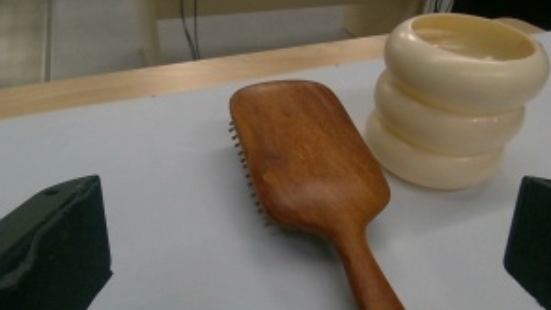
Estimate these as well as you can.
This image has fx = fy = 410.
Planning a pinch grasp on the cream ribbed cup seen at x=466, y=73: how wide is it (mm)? around 94 millimetres
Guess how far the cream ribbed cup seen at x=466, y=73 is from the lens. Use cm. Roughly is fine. around 24 centimetres
